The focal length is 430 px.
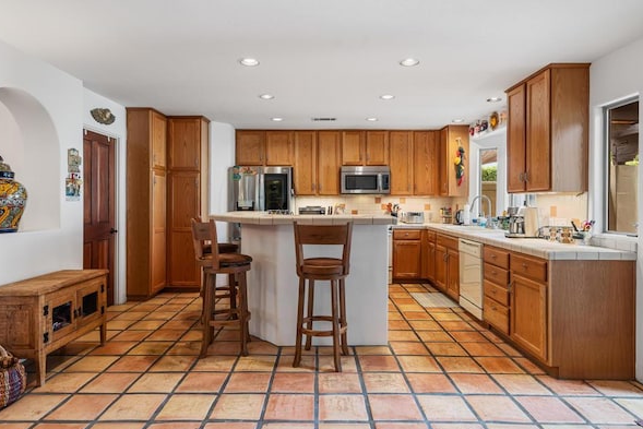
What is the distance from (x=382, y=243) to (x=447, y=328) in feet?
4.03

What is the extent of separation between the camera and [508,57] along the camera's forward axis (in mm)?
3270

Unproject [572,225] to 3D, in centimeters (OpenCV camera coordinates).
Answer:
(205, 9, 353)

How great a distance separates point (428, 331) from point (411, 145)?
3.21 meters

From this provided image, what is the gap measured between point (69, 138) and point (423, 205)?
4787mm

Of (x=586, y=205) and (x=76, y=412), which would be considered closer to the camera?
(x=76, y=412)

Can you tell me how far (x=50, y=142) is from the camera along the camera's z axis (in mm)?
3523

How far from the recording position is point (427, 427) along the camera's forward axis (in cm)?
229

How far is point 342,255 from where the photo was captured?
3362 mm

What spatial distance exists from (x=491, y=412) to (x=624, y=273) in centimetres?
136

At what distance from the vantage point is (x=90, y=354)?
3358mm

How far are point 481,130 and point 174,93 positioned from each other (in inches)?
151

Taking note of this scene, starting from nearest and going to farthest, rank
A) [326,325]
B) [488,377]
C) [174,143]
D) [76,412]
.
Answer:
1. [76,412]
2. [488,377]
3. [326,325]
4. [174,143]

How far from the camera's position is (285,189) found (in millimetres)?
6217

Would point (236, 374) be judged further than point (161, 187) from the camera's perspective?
No

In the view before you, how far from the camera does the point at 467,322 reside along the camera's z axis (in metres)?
4.29

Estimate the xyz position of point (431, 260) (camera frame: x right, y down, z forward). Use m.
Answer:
(1.50, 0.62, 5.88)

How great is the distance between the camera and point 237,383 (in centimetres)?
283

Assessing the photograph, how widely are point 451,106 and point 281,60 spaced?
93.8 inches

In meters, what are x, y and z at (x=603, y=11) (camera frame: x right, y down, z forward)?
(1.63, -1.18, 2.48)

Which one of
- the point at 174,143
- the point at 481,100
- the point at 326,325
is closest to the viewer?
the point at 326,325

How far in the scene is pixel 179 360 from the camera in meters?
3.22

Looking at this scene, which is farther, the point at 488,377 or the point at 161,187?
the point at 161,187
